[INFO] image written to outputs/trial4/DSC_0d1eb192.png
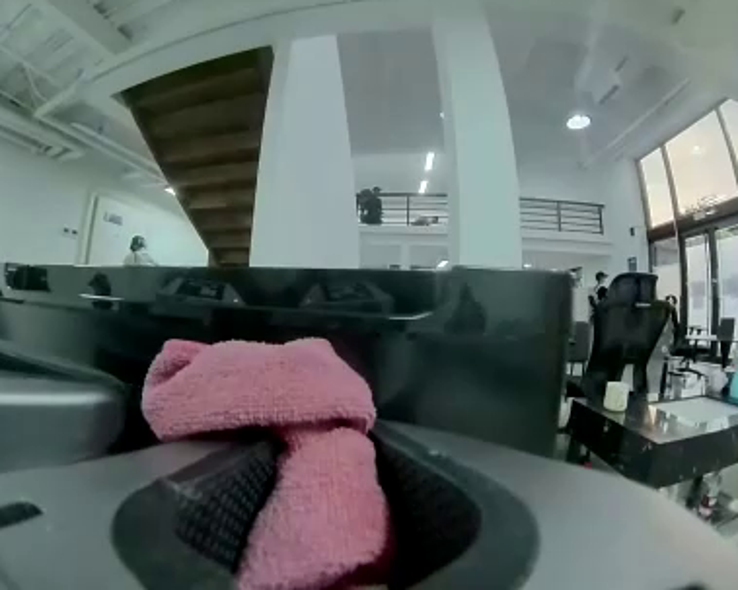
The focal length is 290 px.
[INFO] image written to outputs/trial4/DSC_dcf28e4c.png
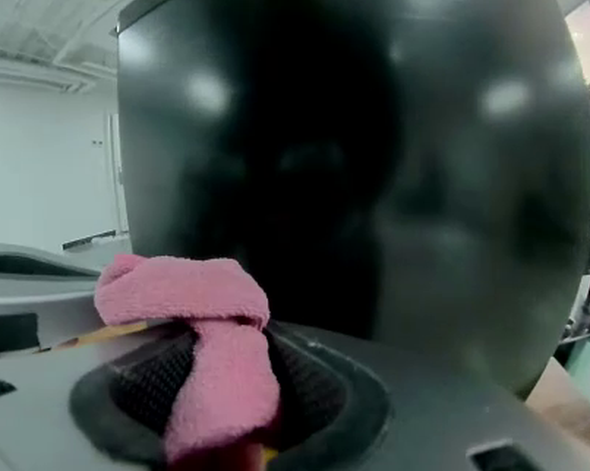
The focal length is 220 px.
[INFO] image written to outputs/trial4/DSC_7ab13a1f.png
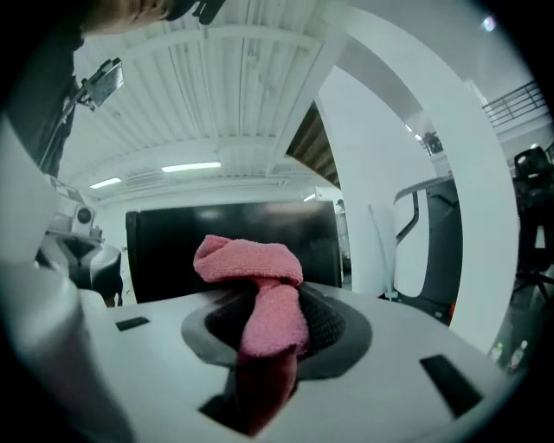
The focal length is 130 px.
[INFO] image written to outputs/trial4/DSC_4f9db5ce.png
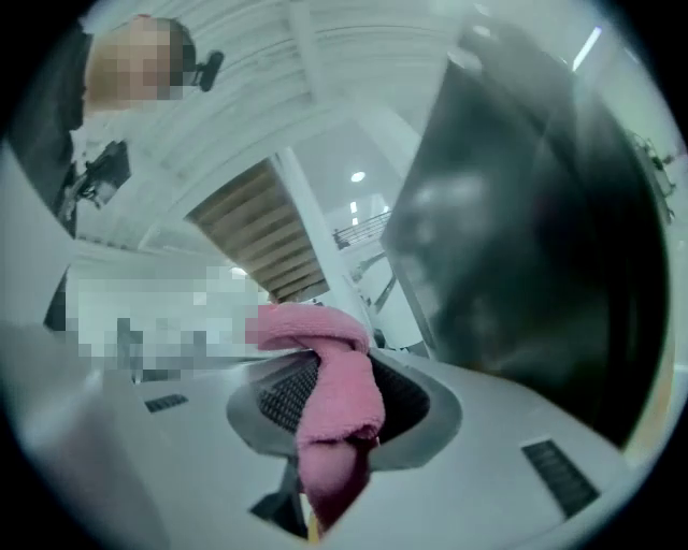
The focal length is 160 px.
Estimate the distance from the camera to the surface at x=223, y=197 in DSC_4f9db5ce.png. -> 1.62 meters.
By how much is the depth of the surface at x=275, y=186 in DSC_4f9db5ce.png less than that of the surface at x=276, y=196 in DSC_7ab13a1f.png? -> 2.18 meters.
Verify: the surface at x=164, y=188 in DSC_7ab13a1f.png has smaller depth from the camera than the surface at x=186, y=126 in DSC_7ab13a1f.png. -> No.
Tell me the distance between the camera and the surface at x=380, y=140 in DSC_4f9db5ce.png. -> 1.17 meters.
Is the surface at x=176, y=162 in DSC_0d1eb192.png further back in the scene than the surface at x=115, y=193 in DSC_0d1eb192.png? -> No.
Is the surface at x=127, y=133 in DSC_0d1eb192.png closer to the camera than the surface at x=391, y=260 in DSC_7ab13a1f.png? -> No.
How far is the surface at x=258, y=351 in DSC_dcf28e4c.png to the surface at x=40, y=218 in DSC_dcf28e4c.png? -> 3.42 meters.
